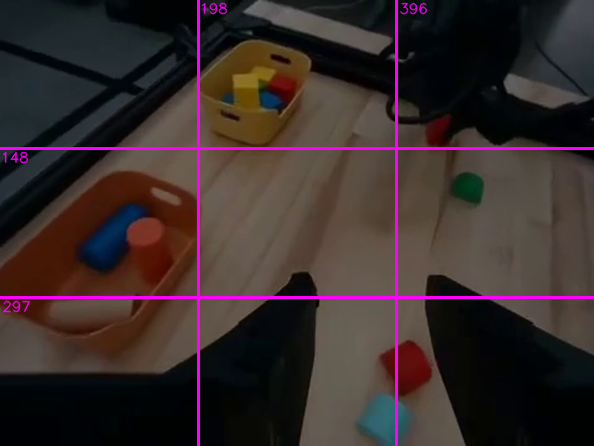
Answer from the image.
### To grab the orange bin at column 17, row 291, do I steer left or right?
Left

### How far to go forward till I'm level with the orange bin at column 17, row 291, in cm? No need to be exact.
17 centimetres

